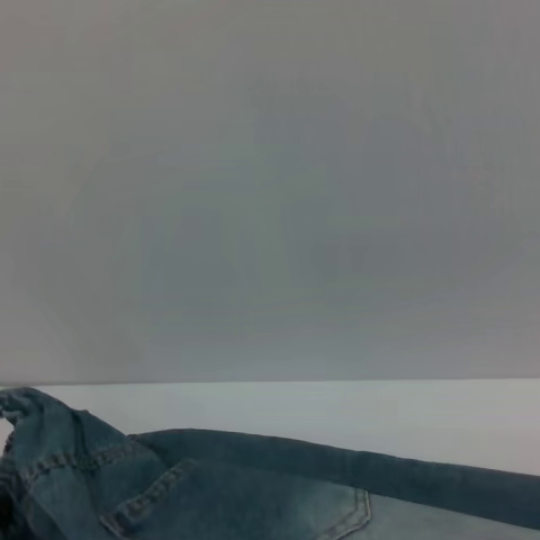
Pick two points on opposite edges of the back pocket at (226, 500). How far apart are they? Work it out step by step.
Physical span: about 13.8 cm
Opposite edges: (129, 500), (368, 500)
Span in the image = 368 - 129 = 239 px
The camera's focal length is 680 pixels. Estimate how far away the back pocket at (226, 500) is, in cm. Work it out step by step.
Depth = focal length * physical span / span in the image = 680 * 13.8 / 239 = 39.3 cm
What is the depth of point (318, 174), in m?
0.396
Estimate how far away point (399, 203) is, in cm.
38.8
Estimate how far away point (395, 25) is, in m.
0.332
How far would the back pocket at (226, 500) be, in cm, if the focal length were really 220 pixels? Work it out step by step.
Depth = focal length * physical span / span in the image = 220 * 13.8 / 239 = 12.7 cm
